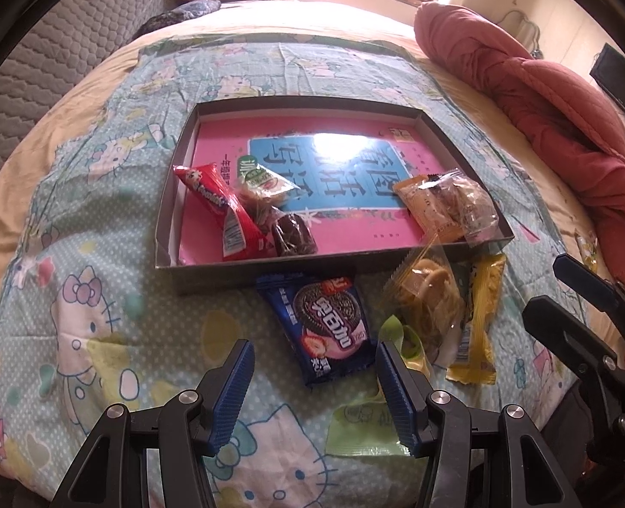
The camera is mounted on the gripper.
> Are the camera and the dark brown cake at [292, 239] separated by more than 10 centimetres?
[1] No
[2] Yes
2
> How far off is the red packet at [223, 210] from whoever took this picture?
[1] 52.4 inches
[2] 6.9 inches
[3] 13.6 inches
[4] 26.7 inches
2
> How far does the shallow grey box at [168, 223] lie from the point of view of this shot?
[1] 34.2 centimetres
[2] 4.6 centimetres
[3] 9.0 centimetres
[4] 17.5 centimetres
4
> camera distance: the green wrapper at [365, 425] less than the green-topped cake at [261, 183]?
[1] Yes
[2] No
1
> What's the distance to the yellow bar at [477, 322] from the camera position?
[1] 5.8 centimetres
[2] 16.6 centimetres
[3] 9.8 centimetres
2
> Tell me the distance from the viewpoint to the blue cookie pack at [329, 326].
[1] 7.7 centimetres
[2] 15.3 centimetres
2
